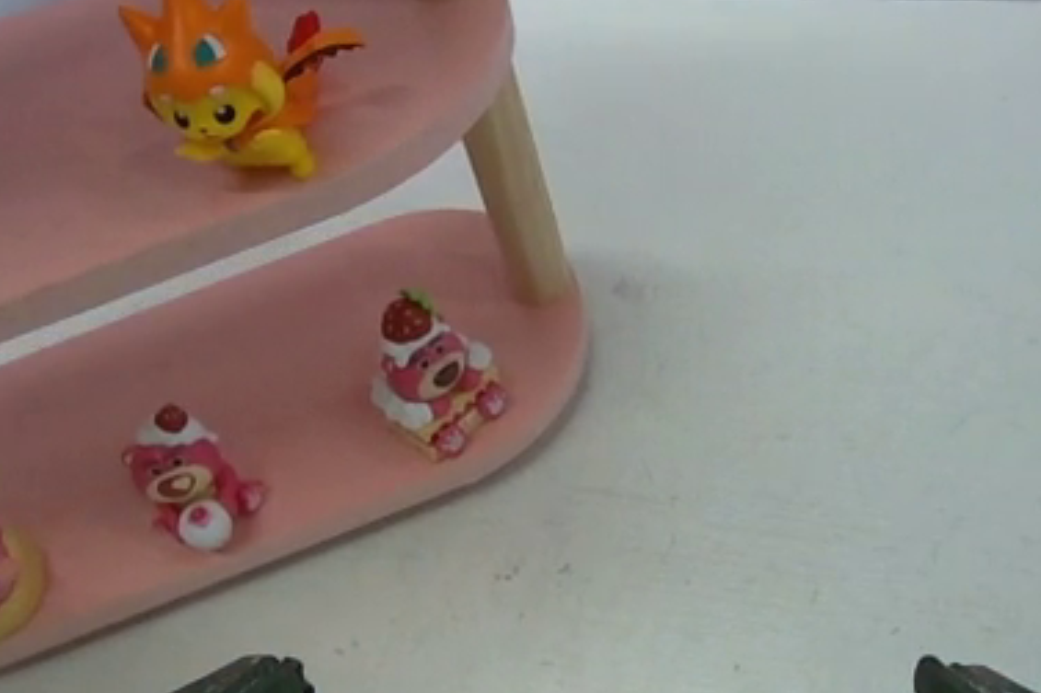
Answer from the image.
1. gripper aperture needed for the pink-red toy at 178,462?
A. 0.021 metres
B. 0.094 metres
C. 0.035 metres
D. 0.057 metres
D. 0.057 metres
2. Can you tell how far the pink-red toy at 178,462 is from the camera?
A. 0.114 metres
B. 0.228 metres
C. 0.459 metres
C. 0.459 metres
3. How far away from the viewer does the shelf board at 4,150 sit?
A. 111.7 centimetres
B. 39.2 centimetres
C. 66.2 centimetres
B. 39.2 centimetres
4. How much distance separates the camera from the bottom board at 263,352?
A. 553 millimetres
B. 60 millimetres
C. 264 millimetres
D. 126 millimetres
A. 553 millimetres
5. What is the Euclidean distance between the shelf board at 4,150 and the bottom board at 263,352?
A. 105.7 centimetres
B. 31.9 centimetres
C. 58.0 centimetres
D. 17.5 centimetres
D. 17.5 centimetres
